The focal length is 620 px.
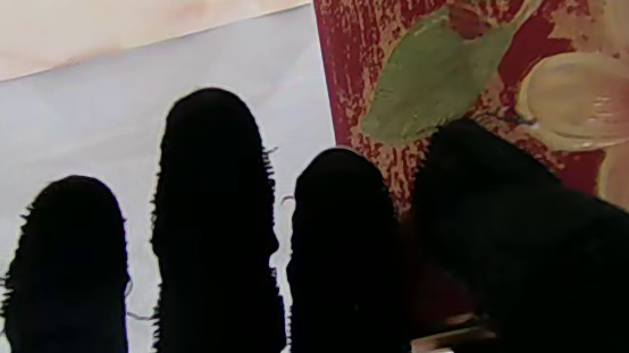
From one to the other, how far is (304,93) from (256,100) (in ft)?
0.113

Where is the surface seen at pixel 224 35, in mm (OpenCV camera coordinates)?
(-54, -84, 376)

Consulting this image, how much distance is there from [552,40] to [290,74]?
306mm

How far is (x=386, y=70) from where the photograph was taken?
123 millimetres

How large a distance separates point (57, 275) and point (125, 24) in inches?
10.01

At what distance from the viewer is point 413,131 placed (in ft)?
0.379

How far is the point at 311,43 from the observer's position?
1.374ft

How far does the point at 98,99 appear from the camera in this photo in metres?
0.352

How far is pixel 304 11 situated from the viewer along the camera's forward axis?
41.5cm

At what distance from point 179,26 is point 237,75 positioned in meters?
0.056

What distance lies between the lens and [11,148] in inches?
12.93

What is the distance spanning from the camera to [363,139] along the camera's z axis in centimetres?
12.5

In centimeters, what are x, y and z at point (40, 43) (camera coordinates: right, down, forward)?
(-13.5, -6.5, 30.8)

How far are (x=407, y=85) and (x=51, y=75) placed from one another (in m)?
0.274

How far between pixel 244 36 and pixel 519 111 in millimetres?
301

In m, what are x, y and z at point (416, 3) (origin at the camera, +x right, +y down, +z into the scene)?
(0.020, -0.034, 0.121)

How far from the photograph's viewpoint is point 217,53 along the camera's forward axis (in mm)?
387

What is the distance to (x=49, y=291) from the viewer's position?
0.304 feet
